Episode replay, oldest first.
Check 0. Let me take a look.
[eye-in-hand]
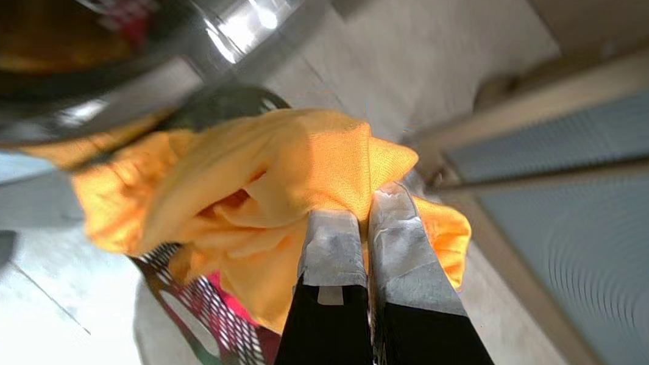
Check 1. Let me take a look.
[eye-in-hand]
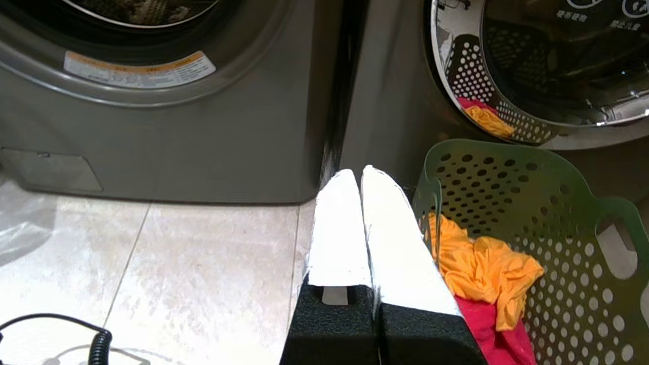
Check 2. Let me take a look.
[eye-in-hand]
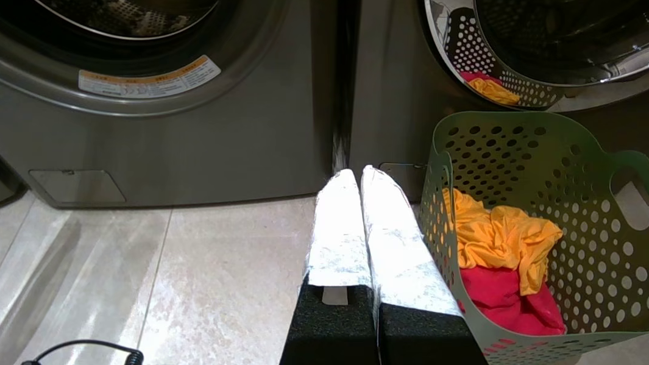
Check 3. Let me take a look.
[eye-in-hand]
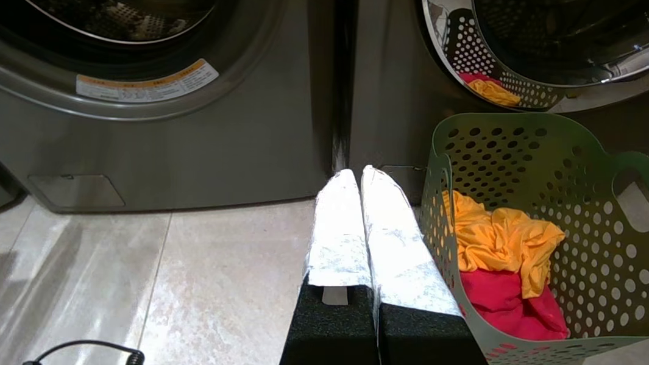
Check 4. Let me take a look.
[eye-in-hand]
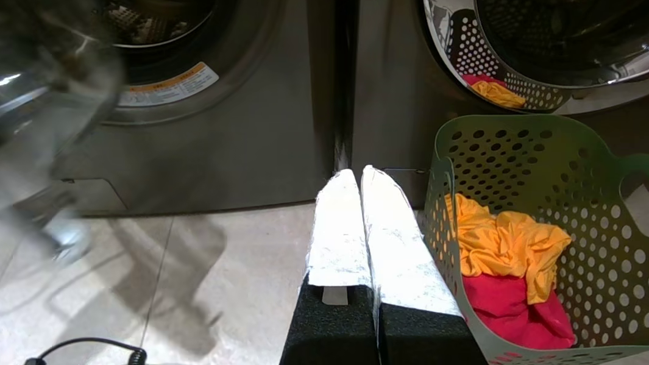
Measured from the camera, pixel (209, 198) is 868 millimeters away.
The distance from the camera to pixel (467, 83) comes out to 630 millimeters.
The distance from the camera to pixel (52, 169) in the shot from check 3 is 777 millimeters.
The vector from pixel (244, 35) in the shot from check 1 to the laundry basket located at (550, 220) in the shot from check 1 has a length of 610 millimeters.
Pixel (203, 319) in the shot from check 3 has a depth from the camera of 759 millimeters.
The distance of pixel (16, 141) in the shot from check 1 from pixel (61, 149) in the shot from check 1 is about 79 millimeters.
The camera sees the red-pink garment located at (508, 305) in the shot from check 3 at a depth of 654 millimeters.
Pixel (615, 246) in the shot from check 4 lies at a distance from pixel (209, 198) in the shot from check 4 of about 754 millimeters.
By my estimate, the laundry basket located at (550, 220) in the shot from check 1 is 695 millimeters from the camera.
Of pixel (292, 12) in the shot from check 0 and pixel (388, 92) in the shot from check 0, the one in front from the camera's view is pixel (292, 12) in the shot from check 0.
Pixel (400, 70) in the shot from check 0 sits 980 millimeters from the camera.
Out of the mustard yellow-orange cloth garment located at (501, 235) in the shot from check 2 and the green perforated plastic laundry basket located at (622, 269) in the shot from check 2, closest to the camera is the green perforated plastic laundry basket.
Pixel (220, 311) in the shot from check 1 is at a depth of 751 millimeters.
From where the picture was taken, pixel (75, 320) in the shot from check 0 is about 697 millimeters away.
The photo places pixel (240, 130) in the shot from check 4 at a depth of 729 millimeters.
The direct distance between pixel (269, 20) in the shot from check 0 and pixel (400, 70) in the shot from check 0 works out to 578 millimeters.
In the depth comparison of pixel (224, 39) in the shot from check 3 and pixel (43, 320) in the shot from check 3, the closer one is pixel (224, 39) in the shot from check 3.
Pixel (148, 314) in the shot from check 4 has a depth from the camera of 766 millimeters.
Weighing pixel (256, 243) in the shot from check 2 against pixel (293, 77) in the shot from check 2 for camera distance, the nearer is pixel (293, 77) in the shot from check 2.
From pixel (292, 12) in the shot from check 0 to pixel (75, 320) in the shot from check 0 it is 652 millimeters.
